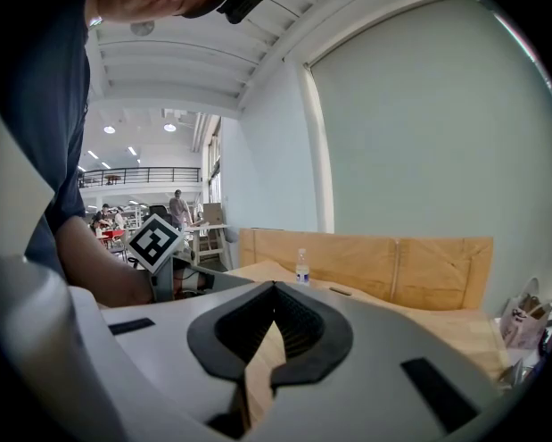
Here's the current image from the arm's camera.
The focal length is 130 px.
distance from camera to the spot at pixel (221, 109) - 152.5 centimeters
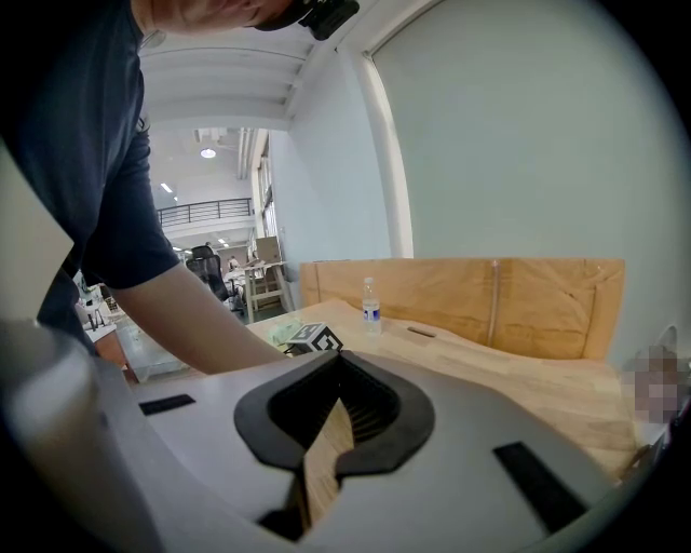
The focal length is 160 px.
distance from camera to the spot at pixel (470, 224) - 58.6 centimeters
